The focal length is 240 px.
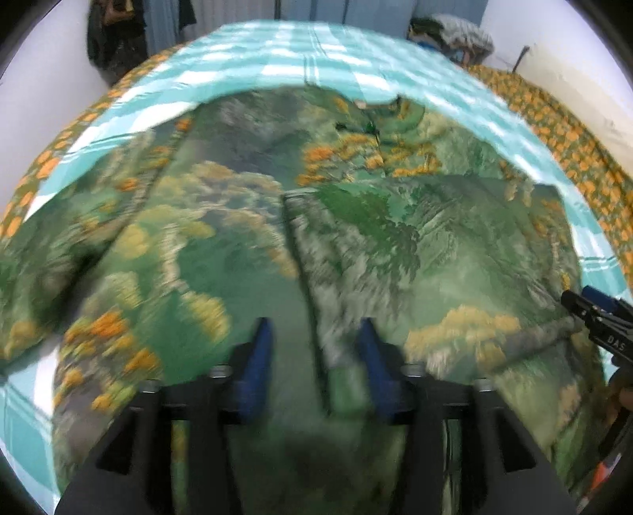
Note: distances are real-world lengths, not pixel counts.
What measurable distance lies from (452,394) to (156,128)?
32.8 centimetres

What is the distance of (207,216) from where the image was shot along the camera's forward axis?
0.158 metres

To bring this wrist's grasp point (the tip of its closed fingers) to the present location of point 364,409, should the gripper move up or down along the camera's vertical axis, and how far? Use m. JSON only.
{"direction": "down", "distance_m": 0.037}

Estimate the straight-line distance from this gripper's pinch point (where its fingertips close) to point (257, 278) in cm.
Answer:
4.3

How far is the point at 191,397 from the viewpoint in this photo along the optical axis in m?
0.063

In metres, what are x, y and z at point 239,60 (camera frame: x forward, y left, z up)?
(0.391, 0.172, 0.456)

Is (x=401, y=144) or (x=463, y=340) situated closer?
(x=463, y=340)

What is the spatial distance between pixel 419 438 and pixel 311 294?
9.9 cm

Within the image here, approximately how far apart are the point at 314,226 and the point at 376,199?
57 mm

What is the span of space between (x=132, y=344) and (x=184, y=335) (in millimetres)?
35

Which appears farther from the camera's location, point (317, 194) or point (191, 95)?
point (191, 95)

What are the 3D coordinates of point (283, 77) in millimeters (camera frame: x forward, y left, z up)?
(337, 58, 326)

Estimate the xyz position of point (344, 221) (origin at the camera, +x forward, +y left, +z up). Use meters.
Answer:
(0.169, -0.020, 0.029)

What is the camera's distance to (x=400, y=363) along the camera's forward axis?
0.274ft

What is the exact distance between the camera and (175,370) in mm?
100

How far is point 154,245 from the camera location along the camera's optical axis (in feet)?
0.454

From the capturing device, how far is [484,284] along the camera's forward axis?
0.146 metres

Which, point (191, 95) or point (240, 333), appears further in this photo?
point (191, 95)

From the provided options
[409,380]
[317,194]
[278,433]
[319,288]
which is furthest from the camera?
[317,194]

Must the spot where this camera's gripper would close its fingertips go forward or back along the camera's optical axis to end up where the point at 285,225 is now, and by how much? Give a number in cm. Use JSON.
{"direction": "forward", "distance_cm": 3.1}

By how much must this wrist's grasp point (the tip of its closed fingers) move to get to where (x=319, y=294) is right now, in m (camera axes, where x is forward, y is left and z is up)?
(0.007, -0.002, 0.016)

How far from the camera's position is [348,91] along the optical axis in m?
0.329

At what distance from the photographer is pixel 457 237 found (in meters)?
0.166

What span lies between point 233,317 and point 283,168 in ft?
0.410

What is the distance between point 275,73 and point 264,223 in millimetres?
371

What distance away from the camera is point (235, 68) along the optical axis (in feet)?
1.168

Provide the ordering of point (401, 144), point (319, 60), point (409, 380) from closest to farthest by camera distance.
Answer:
1. point (409, 380)
2. point (401, 144)
3. point (319, 60)
